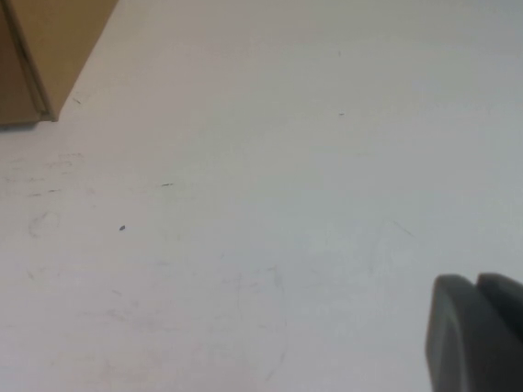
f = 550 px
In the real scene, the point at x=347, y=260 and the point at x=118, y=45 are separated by 15 inches, point to point.
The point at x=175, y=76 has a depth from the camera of 20 inches.
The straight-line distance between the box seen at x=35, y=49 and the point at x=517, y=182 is 14 inches.
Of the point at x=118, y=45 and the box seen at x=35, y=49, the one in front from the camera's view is the box seen at x=35, y=49.
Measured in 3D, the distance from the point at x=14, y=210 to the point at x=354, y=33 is 14 inches.
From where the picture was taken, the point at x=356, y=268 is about 12 inches away.
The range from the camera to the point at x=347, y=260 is 12 inches.
